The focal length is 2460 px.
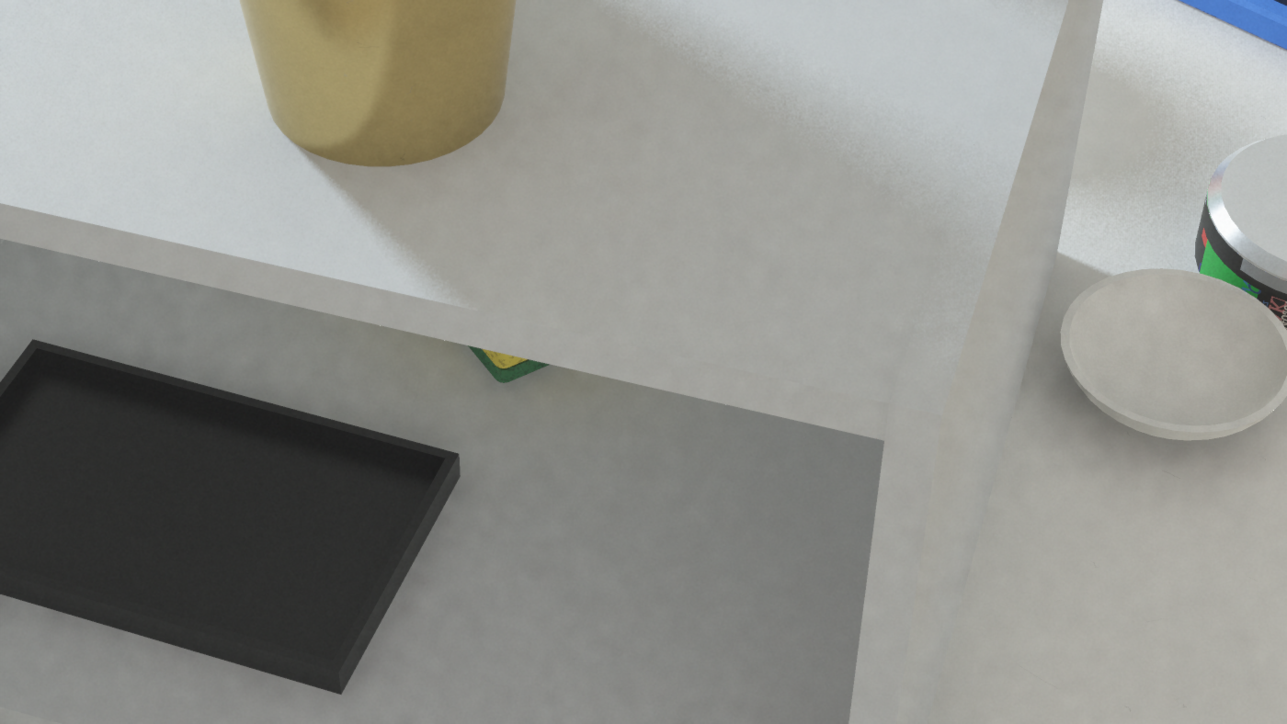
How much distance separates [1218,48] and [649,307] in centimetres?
50.7

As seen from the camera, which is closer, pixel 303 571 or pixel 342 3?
pixel 342 3

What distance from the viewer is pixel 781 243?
57.6 cm

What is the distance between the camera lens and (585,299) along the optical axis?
0.561 metres

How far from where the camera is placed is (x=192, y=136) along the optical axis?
600 mm

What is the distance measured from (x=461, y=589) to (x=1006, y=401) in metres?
0.183

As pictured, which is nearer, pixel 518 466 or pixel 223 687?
pixel 223 687

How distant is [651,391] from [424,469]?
3.32 inches

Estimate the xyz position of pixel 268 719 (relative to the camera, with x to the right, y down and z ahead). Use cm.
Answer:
(-11.2, 10.7, 73.4)

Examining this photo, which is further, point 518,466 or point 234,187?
point 518,466

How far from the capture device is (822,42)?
631mm

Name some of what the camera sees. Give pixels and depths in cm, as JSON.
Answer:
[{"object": "tray", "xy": [207, 514], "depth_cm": 78.7}]

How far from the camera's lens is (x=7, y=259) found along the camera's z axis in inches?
34.47

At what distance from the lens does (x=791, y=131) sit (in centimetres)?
60.5

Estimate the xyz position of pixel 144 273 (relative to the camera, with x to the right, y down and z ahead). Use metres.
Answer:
(-0.176, -0.031, 0.872)

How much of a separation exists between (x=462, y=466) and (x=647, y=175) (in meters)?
0.238

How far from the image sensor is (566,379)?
32.98 inches

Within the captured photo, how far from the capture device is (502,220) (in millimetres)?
580
